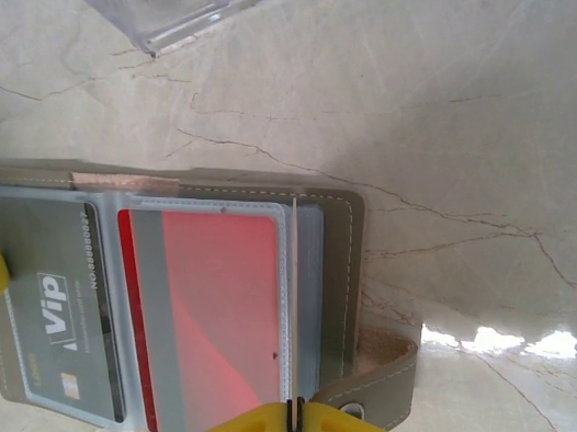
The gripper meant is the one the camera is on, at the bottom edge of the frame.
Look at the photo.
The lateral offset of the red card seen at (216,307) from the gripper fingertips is 2.4 cm left.
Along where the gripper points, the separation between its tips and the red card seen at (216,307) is 4.8 cm.
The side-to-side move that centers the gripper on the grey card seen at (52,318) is 9.3 cm left.
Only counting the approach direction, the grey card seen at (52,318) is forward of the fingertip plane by 7.2 cm.
